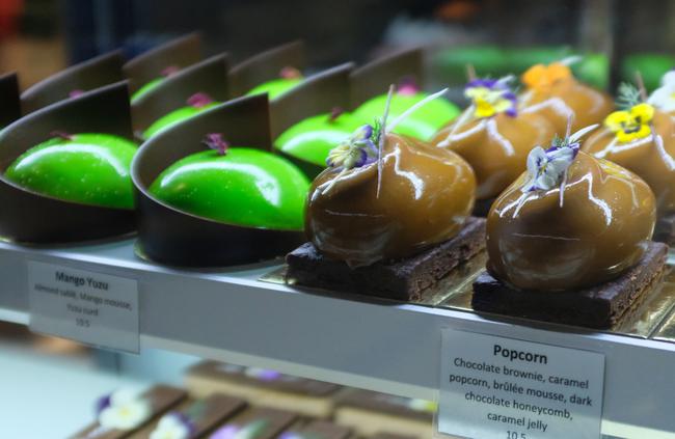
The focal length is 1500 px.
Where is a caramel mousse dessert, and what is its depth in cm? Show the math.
Pixel: (386, 216)
Edge pixels: (291, 282), (465, 162)
Apparent span = √((465 − 291)² + (282 − 162)²) = 211 px
Physical span ≈ 8.0 cm
Depth = focal length × physical span / apparent span = 1500 × 8.0 / 211 = 56.9 cm
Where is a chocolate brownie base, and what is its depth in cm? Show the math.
Pixel: (387, 273)
Edge pixels: (288, 279), (483, 246)
Apparent span = √((483 − 288)² + (279 − 246)²) = 198 px
Physical span ≈ 7.5 cm
Depth = focal length × physical span / apparent span = 1500 × 7.5 / 198 = 56.8 cm
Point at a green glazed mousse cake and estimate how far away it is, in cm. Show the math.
Pixel: (235, 187)
Edge pixels: (158, 176), (305, 197)
Apparent span = √((305 − 158)² + (197 − 176)²) = 148 px
Physical span ≈ 6.1 cm
Depth = focal length × physical span / apparent span = 1500 × 6.1 / 148 = 61.8 cm
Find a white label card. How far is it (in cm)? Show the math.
Pixel: (83, 306)
Edge pixels: (28, 285), (137, 326)
Apparent span = √((137 − 28)² + (326 − 285)²) = 116 px
Physical span ≈ 4.8 cm
Depth = focal length × physical span / apparent span = 1500 × 4.8 / 116 = 62.1 cm
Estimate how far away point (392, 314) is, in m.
0.550
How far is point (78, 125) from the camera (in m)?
0.680
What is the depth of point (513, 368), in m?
0.525
